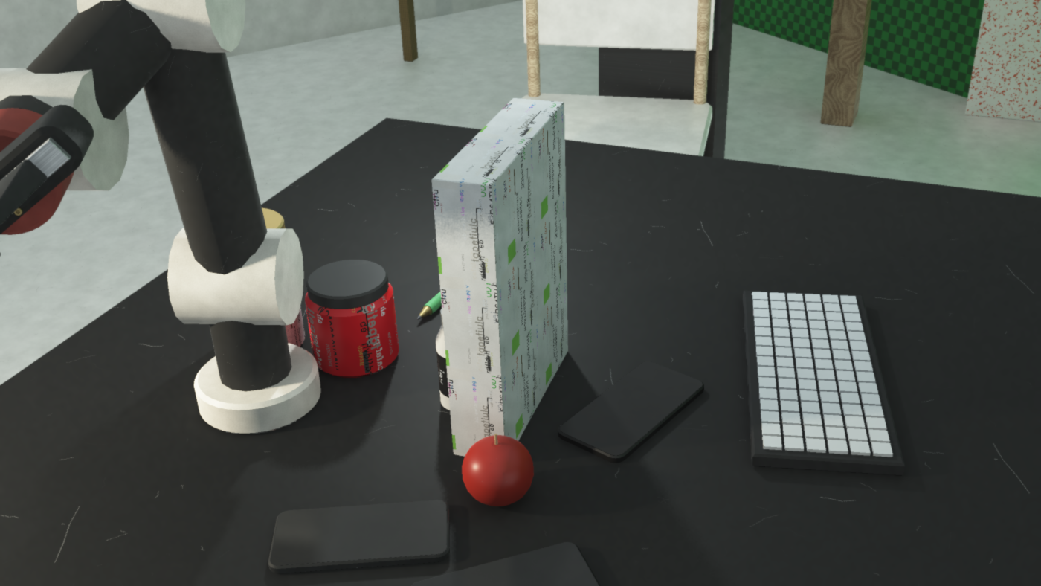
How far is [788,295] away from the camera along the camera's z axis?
3.944 ft

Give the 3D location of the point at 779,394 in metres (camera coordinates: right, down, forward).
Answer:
(0.248, 0.097, 1.043)

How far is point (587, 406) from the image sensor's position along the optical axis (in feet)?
3.435

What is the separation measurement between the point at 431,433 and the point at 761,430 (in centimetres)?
30.7

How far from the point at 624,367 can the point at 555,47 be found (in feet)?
11.336

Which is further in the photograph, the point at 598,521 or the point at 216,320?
the point at 216,320

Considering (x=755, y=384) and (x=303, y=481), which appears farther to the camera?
(x=755, y=384)

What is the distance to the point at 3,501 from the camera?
3.166 ft

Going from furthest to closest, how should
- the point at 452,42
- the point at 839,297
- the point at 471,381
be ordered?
the point at 452,42
the point at 839,297
the point at 471,381

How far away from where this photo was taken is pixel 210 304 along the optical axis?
98.5 centimetres

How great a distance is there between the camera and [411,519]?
914mm

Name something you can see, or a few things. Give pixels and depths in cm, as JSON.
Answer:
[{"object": "box", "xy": [503, 269], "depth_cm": 90.8}]

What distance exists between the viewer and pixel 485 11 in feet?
16.127

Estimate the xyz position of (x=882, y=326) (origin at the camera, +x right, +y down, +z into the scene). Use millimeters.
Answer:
(391, 36, 1172)

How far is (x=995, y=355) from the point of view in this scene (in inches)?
43.92

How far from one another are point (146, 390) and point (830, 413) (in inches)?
26.70

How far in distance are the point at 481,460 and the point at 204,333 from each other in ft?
1.460

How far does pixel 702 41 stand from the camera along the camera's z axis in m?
2.357
